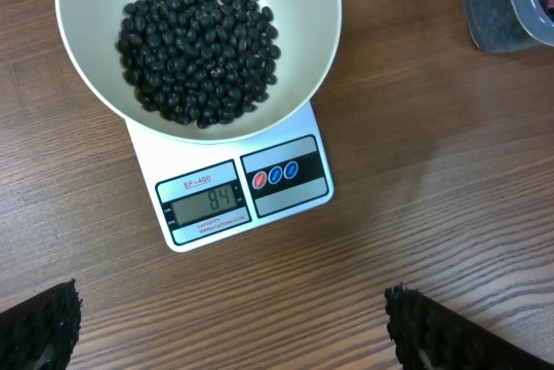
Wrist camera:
Measure how far the scale at (243, 154) is from the gripper's fingertips. Reply in plain English.
7.6 in.
